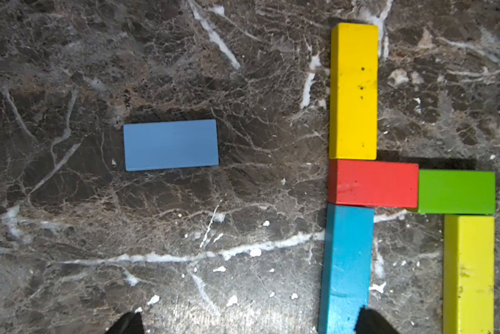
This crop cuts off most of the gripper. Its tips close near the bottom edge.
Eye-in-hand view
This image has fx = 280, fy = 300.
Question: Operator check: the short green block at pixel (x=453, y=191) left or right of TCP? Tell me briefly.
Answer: Easy: right.

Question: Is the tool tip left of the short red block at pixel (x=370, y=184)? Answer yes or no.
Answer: Yes

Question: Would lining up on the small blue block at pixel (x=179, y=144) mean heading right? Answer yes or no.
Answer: No

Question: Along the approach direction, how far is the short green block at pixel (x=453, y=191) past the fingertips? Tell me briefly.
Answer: The short green block at pixel (x=453, y=191): 108 millimetres.

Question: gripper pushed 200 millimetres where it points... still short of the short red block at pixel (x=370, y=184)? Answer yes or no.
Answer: No

